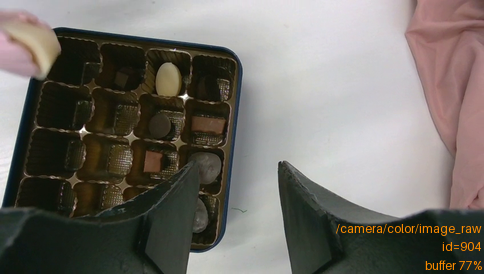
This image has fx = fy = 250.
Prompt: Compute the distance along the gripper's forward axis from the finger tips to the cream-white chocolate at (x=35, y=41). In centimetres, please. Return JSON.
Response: {"estimate_cm": 4.1}

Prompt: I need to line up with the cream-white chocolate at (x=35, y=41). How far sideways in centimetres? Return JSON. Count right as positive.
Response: {"right_cm": -10.8}

